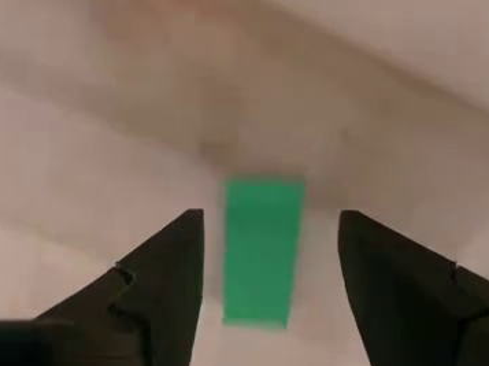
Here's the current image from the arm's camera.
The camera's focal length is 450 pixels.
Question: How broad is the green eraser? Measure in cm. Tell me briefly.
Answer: To grasp the green eraser, the gripper must open about 1.9 cm.

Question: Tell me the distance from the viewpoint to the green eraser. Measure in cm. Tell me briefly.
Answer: From the lens, the green eraser is about 11.4 cm away.

